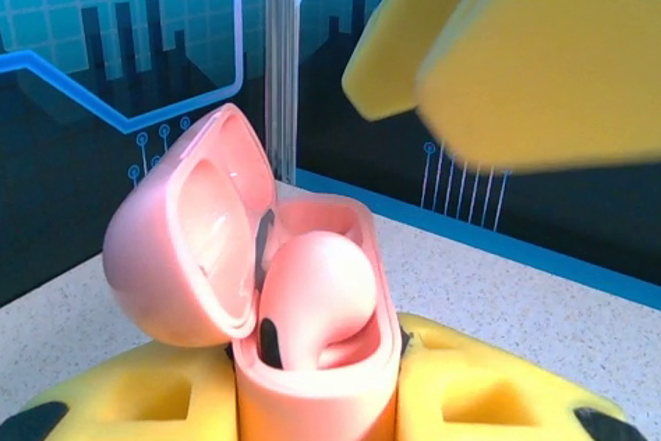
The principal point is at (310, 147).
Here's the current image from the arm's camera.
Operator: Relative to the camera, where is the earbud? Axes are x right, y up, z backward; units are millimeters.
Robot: (1, -18, -69)
